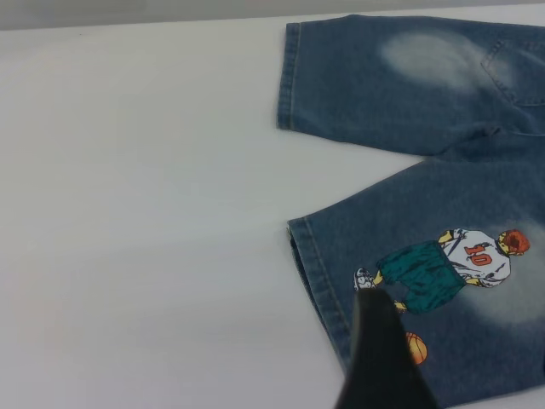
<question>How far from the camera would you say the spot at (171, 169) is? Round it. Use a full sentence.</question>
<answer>From the viewpoint of this photo, the spot at (171, 169) is 56 cm away.</answer>
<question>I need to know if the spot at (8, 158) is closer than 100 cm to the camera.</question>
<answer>Yes</answer>
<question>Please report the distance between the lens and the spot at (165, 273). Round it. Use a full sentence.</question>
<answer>The spot at (165, 273) appears at a camera distance of 49 cm.</answer>
